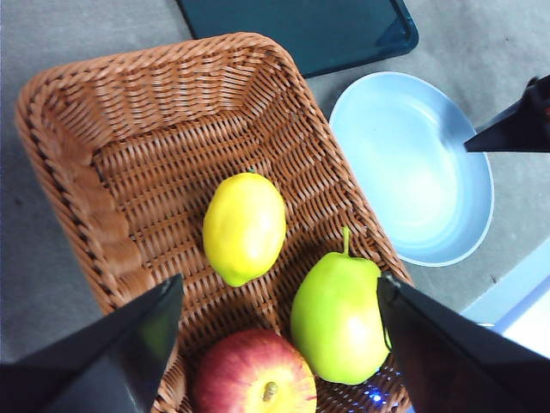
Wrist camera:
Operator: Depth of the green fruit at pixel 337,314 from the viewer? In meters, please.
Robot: 0.247 m
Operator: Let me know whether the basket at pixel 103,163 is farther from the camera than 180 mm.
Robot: Yep
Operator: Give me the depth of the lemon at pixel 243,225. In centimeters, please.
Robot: 25.2 cm
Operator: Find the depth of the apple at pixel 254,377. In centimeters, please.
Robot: 22.4 cm
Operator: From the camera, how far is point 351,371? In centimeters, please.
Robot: 24.4 cm
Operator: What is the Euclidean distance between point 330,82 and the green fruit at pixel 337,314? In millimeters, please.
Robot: 252 mm
